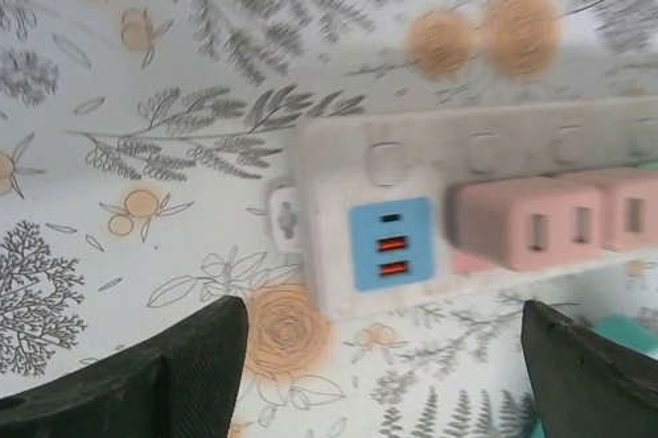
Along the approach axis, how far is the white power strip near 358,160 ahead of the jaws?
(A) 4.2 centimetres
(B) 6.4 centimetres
B
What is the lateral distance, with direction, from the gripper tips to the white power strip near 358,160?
0.9 centimetres left
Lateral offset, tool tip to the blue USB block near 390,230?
0.3 centimetres right
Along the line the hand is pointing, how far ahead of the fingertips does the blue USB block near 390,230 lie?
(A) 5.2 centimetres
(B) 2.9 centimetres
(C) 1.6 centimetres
A
